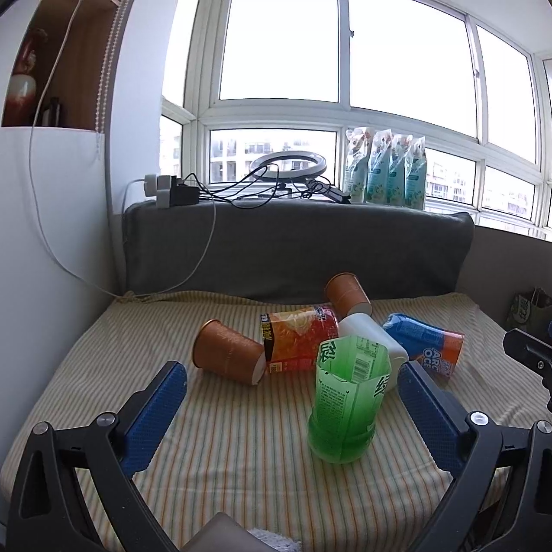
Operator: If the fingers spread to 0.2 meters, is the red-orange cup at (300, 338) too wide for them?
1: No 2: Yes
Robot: 1
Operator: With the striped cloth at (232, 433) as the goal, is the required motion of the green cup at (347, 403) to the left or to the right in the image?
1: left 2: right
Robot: 1
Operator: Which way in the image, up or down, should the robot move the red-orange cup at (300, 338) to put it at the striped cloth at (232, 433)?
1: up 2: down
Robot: 2
